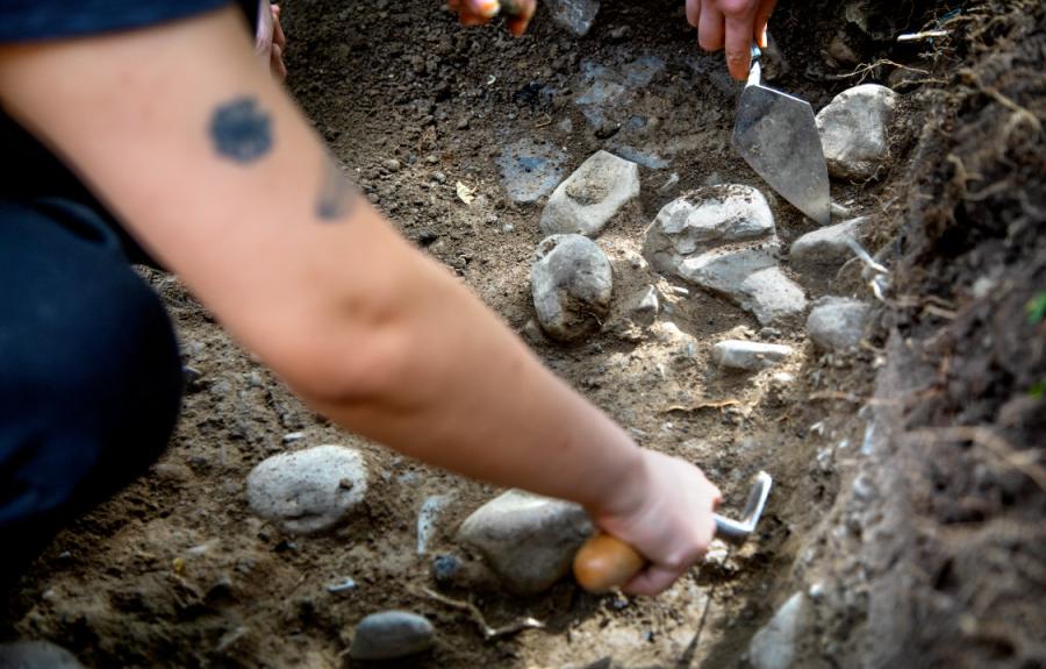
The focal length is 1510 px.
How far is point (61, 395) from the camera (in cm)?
91.6
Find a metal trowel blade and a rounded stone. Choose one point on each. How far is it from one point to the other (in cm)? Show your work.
Metal trowel blade: at (783, 148), depth ≈ 134.9 cm
Rounded stone: at (308, 488), depth ≈ 114.0 cm
Difference in the image plane ≈ 48.7 cm
Depth difference = 134.9 - 114.0 = 20.9 cm
Total distance = √(difference in the image plane² + depth difference²) = √(48.7² + 20.9²) = 53.0 cm
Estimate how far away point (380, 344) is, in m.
0.80
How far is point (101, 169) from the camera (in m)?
0.78
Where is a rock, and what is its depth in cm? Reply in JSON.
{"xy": [707, 223], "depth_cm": 132.8}
